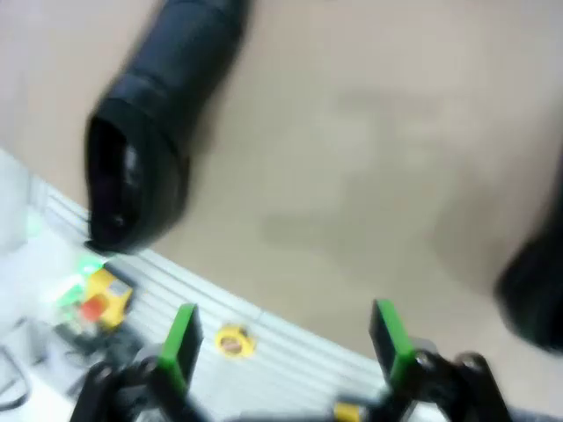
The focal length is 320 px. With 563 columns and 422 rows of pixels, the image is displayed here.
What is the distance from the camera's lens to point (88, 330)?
543 mm

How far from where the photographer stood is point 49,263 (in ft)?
1.539

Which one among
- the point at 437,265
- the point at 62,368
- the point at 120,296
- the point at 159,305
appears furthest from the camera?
the point at 62,368

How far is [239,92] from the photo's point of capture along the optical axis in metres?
0.254

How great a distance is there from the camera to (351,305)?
0.980 feet

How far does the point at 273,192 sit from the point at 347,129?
0.083 metres

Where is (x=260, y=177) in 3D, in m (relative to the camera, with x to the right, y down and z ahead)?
(-0.019, -0.033, 0.275)

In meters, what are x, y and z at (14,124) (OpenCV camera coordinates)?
(-0.370, -0.126, 0.316)

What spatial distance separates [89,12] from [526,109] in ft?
1.446

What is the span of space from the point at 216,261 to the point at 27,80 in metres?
0.344

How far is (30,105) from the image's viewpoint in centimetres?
30.0

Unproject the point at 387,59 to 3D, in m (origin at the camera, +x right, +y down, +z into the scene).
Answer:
(0.083, -0.123, 0.223)

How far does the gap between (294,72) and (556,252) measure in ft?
0.838

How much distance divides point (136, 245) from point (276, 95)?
16.4cm

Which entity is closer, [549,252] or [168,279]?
[549,252]

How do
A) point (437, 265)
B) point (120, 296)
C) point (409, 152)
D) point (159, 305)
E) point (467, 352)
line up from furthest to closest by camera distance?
point (159, 305), point (120, 296), point (467, 352), point (437, 265), point (409, 152)

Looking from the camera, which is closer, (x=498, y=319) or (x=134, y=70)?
(x=134, y=70)

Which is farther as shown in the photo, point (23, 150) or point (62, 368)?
point (62, 368)

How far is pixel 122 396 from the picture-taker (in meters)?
0.080

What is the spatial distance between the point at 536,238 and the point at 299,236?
22.8 cm

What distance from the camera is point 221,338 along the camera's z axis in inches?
19.54

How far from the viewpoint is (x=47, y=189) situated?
1.678 ft

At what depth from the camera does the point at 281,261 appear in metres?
0.298
